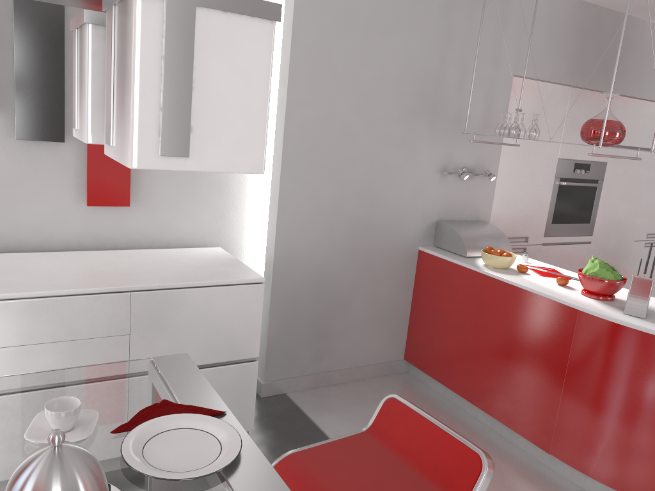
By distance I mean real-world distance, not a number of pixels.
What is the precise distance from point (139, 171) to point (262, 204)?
28.2 inches

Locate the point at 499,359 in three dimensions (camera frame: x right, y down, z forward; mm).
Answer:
(951, 630, 3129)

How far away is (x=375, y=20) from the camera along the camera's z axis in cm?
314

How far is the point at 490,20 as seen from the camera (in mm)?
3551

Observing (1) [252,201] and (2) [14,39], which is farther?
(1) [252,201]

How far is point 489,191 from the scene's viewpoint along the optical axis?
12.8ft

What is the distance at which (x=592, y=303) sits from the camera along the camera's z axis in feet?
9.07

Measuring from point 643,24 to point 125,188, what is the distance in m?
3.96

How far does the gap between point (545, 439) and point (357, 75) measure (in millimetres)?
2173

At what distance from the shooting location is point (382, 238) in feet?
11.6

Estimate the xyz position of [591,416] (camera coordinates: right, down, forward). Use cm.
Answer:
(124, 81, 267)

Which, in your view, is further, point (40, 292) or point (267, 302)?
point (267, 302)

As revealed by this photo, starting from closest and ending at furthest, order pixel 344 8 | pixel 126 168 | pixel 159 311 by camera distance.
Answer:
pixel 159 311 < pixel 126 168 < pixel 344 8

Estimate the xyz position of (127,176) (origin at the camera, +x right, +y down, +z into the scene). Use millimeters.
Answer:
(-994, -342, 2821)

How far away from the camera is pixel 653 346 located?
2.45 meters

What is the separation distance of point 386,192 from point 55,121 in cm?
183

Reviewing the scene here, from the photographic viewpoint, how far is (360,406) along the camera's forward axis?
3.34 meters

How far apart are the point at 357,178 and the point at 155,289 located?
1.42m

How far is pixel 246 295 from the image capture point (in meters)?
2.61

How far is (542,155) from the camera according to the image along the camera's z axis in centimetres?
408

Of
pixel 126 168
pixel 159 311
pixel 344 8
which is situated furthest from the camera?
pixel 344 8

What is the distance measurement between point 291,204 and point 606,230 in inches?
115

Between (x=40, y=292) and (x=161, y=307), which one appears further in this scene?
(x=161, y=307)
